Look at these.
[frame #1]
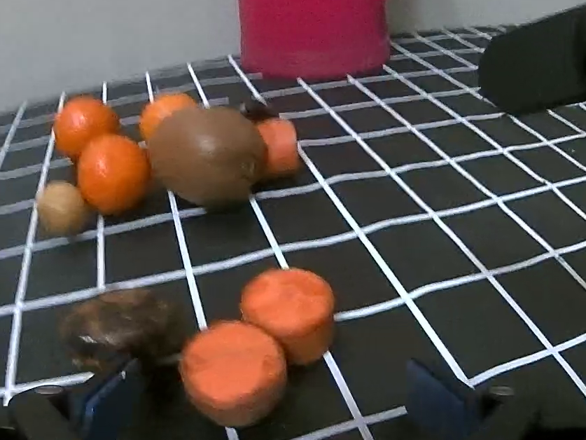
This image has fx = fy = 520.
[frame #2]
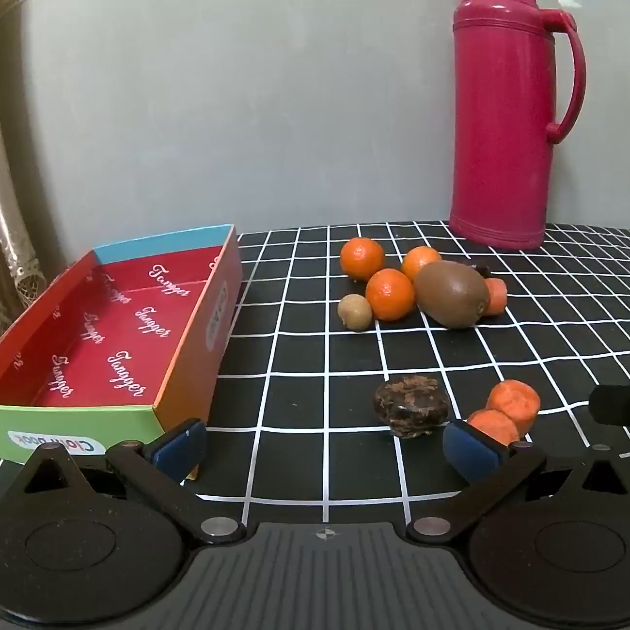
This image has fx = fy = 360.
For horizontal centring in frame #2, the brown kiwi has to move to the left.
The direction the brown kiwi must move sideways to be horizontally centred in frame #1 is right.
